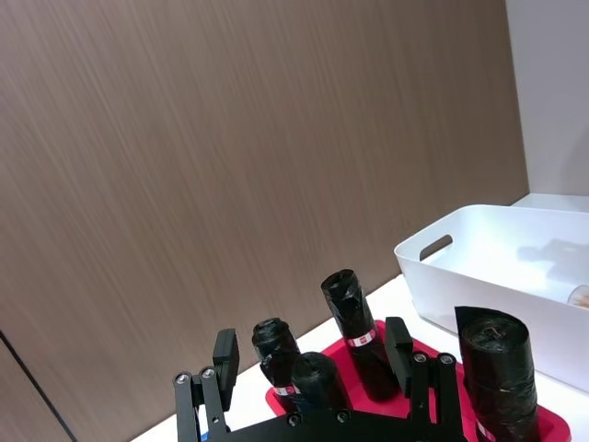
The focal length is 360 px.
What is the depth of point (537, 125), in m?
0.76
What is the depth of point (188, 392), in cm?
14.8
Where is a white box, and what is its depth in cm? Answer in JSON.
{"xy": [516, 261], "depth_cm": 57.8}
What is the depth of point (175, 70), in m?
0.48
